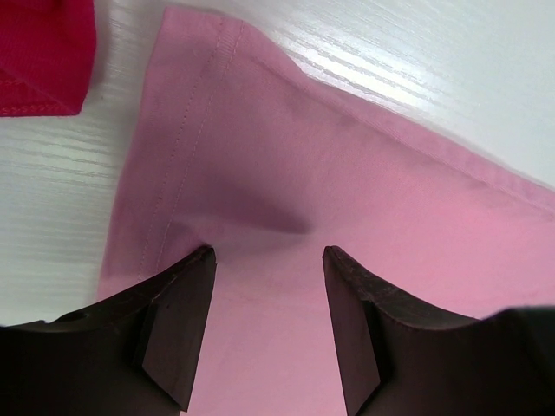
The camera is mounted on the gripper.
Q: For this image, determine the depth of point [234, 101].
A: 119 millimetres
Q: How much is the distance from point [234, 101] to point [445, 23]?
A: 84 millimetres
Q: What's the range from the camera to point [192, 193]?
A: 134 millimetres
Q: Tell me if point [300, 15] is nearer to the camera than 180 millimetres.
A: yep
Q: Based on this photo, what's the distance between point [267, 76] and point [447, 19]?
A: 71 millimetres
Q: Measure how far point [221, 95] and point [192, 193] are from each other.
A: 40 millimetres
